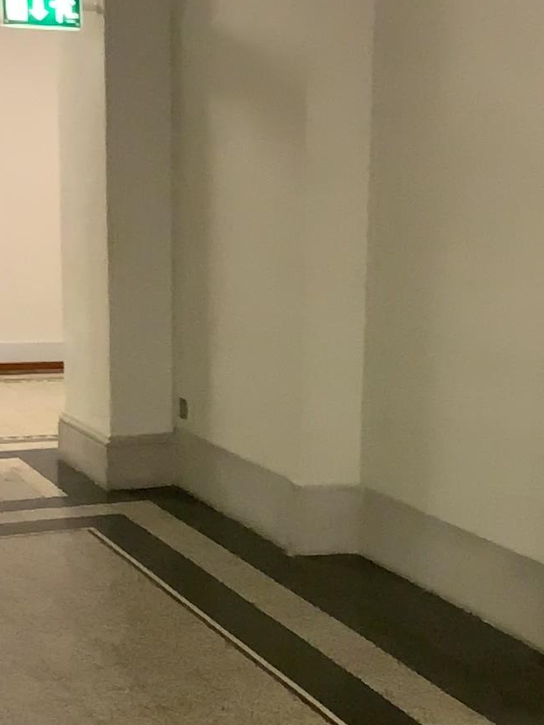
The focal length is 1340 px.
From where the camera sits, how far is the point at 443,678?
4.12 m

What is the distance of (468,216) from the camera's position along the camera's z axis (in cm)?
480

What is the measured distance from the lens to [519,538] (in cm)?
455

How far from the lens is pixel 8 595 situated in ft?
15.9

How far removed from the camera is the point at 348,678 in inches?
162
